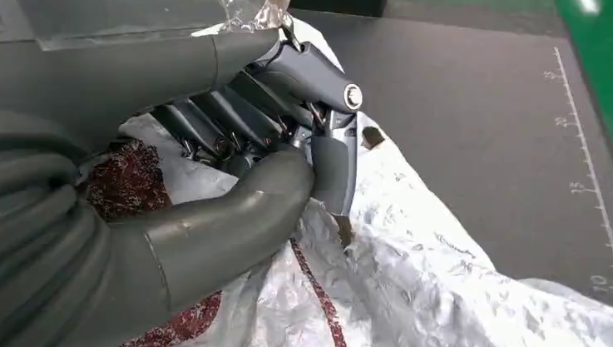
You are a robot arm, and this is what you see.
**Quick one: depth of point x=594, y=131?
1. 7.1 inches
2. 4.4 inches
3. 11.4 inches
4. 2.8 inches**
1

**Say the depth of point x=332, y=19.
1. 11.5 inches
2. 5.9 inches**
1

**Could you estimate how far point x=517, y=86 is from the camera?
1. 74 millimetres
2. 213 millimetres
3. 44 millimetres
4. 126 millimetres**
2

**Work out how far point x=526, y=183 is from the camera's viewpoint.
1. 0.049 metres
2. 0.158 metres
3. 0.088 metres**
2

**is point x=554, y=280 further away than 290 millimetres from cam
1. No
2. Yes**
1

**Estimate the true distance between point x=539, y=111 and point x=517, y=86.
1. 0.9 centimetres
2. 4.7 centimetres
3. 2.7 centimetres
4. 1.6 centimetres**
3

